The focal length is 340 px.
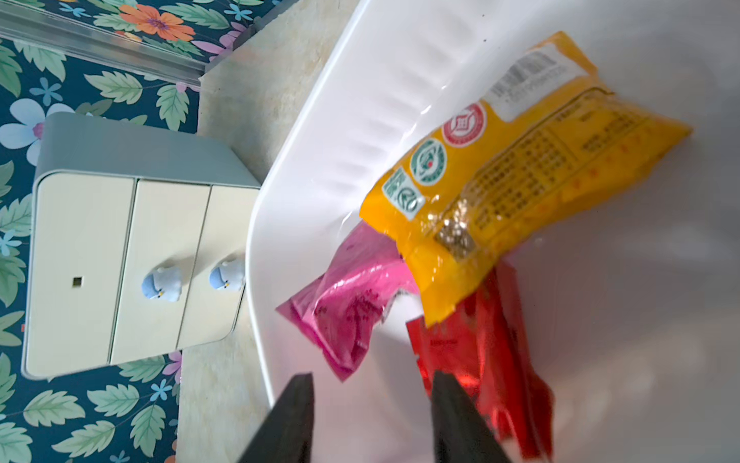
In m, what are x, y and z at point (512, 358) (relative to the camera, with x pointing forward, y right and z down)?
(0.116, 0.046, 0.037)

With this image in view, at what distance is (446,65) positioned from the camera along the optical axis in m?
0.166

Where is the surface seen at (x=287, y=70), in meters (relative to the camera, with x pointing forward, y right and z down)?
(0.306, -0.077, -0.141)

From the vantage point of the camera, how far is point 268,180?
0.616 feet

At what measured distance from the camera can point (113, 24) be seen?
1.438 ft

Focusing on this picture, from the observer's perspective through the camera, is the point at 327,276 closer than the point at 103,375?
Yes

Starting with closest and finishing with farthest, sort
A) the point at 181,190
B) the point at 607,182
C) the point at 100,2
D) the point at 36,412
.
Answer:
the point at 607,182, the point at 181,190, the point at 100,2, the point at 36,412

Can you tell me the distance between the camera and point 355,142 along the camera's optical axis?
7.36 inches

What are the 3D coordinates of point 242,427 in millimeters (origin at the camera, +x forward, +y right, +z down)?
(352, -127, 180)

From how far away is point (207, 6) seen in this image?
1.257 feet

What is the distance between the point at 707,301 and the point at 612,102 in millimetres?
68

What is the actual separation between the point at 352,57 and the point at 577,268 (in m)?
0.125

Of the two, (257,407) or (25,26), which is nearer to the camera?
(257,407)

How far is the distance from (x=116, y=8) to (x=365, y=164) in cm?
43.5

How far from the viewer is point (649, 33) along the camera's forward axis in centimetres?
11.7

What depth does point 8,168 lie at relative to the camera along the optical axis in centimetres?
43.5

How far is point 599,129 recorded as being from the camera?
0.100 m

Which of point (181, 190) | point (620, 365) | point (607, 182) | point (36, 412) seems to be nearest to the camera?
point (607, 182)

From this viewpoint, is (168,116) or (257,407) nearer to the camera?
(257,407)

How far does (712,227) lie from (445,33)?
0.117m

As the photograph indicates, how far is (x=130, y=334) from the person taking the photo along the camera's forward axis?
12.07 inches

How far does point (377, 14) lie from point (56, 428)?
0.686 meters

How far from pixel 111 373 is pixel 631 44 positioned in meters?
0.713
